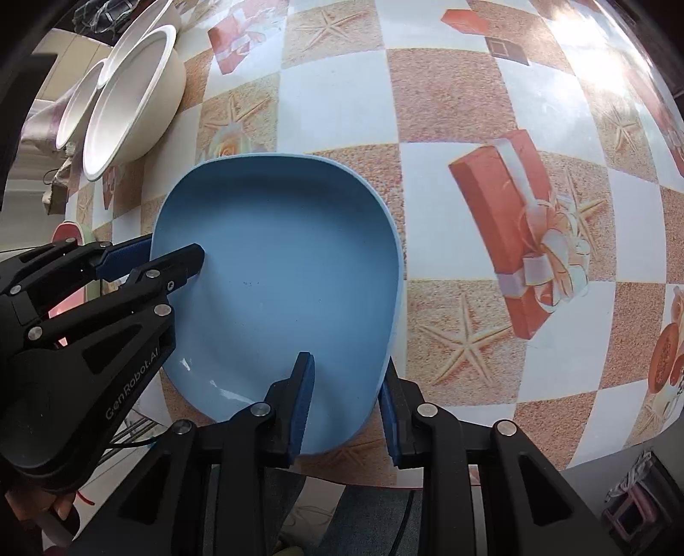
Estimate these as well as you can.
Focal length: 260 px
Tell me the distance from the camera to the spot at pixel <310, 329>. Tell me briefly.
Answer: 0.118 metres or so.
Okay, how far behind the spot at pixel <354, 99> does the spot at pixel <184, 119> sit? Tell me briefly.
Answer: I'd say 0.029 metres.
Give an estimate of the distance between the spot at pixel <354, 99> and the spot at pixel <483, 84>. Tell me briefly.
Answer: It's about 0.078 metres.
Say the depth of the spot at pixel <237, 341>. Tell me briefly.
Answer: 0.131 metres from the camera.
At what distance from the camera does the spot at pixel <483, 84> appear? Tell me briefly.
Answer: The camera is 0.101 metres from the spot at pixel <483, 84>.
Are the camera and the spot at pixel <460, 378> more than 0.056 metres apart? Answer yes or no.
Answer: yes
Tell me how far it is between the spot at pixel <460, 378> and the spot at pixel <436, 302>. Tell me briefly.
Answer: approx 0.045 metres
